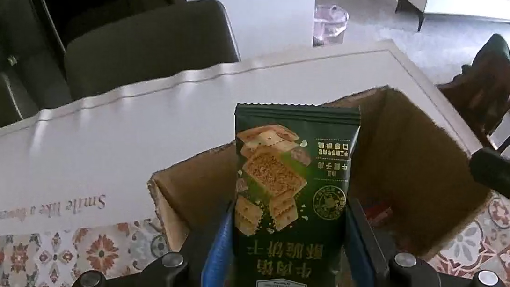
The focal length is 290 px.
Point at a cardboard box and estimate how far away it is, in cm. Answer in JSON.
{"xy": [407, 162], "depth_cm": 28.1}
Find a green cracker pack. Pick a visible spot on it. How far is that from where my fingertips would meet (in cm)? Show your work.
Where the fingertips would meet: pixel (287, 208), depth ≈ 13.1 cm
Green cracker pack: pixel (292, 150), depth ≈ 10.7 cm
Forward = object depth - fingertip depth = 10.7 - 13.1 = -2.4 cm
Right of the fingertips ≈ 0.2 cm
Down from the fingertips ≈ -2.9 cm
Straight-line distance = sqrt(forward^2 + right^2 + down^2) = sqrt((-2.4)^2 + 0.2^2 + (-2.9)^2) = 3.8 cm
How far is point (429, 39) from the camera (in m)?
1.98
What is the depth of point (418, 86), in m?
0.49
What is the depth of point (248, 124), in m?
0.11
